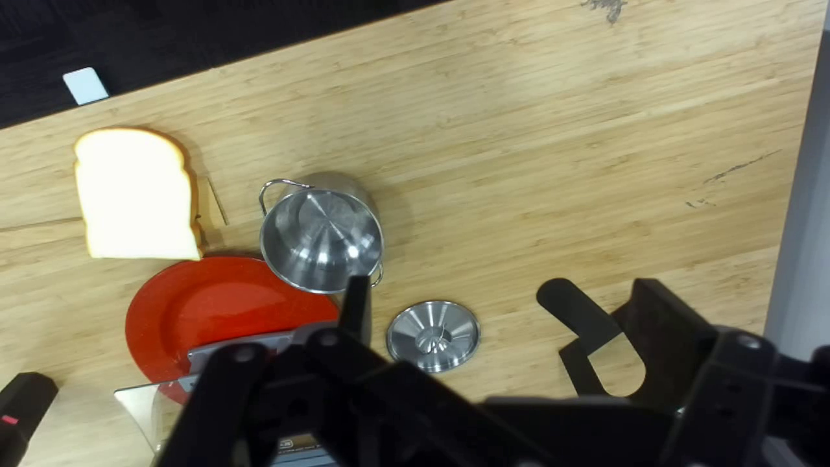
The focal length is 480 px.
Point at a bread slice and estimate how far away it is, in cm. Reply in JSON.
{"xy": [137, 194], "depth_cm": 47.2}
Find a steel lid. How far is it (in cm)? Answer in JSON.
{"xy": [434, 336], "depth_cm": 61.6}
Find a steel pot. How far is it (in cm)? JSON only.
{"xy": [321, 244], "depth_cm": 52.8}
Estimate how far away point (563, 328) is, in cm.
63.1
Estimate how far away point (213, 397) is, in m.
0.093
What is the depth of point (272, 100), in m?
0.457
